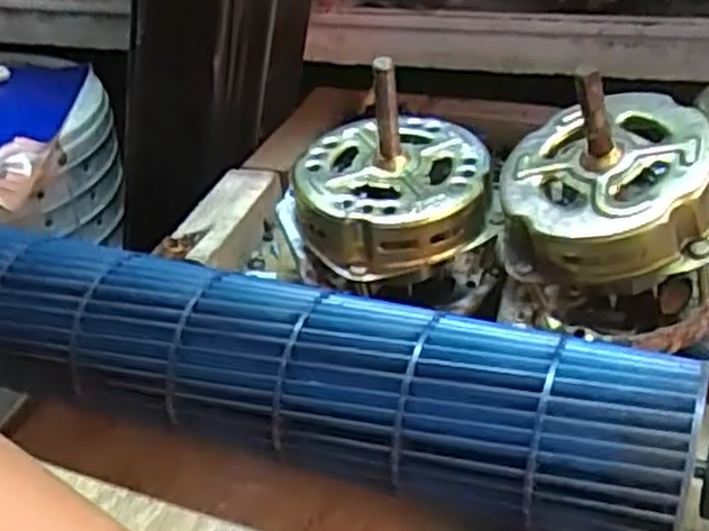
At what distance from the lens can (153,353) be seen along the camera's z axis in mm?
398

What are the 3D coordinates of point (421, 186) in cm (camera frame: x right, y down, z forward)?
(3.7, -4.3, 45.9)

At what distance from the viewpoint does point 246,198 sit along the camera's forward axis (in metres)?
0.597

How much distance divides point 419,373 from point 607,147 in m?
0.159

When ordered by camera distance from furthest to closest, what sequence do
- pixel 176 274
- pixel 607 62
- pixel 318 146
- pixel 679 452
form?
pixel 607 62, pixel 318 146, pixel 176 274, pixel 679 452

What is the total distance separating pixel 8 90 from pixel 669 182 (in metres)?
0.626

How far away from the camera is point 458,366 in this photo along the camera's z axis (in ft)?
1.152

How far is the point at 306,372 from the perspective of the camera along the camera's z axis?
36.9cm

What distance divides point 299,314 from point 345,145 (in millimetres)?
151

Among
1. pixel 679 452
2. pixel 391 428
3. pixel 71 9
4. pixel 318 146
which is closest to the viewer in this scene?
pixel 679 452

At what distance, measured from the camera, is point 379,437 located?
0.353m

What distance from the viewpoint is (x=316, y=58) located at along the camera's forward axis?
2.625ft

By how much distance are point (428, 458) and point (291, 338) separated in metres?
0.082

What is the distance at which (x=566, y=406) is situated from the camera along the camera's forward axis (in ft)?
1.077

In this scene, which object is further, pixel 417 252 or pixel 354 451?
pixel 417 252

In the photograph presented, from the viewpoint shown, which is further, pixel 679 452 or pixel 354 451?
pixel 354 451

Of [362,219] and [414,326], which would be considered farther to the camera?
[362,219]

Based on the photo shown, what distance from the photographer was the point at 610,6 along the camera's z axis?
70.4 centimetres

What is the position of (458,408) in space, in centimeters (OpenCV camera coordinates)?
(4.3, 5.9, 33.9)

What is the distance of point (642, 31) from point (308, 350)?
1.506ft

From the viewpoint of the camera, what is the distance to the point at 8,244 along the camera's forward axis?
1.490 feet

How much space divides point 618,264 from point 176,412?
8.82 inches

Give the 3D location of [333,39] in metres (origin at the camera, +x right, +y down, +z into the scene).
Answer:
(-0.019, -0.207, 0.774)
